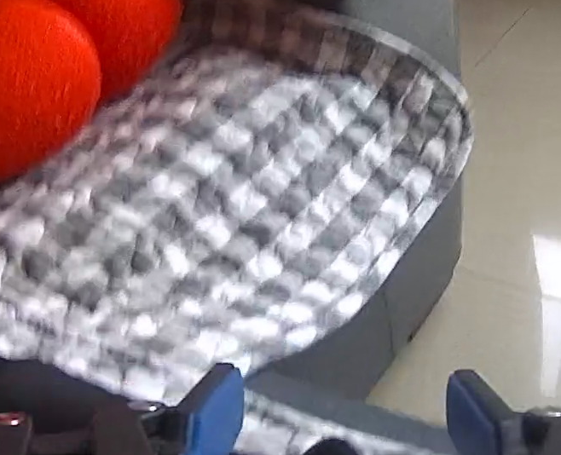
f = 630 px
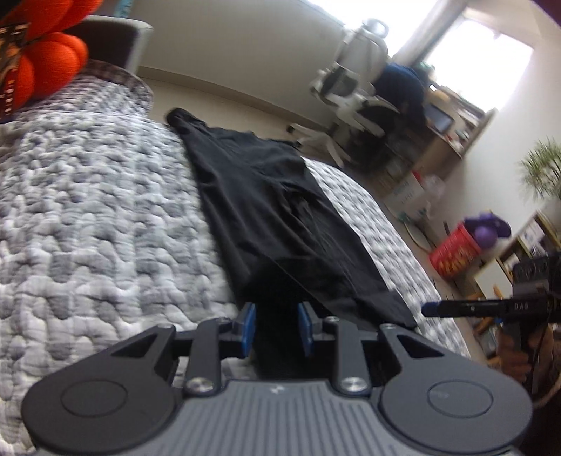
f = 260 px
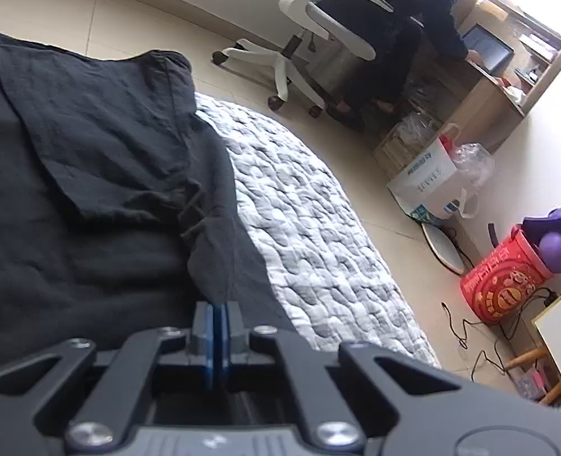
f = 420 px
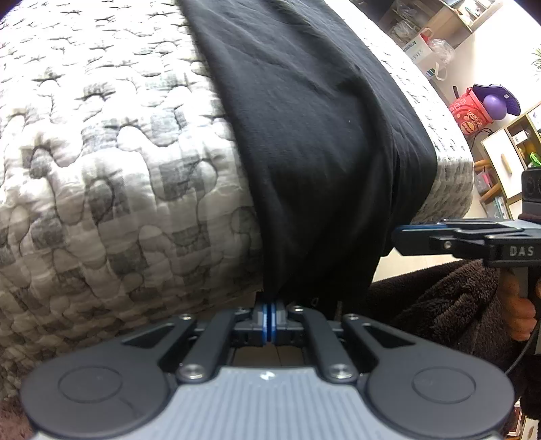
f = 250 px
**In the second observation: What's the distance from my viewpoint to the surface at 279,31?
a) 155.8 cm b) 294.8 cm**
a) 155.8 cm

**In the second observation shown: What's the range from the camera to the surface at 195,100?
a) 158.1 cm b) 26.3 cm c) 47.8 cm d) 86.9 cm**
a) 158.1 cm

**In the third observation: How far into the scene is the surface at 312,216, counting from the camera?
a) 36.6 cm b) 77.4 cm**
a) 36.6 cm

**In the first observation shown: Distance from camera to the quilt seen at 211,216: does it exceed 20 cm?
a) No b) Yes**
b) Yes

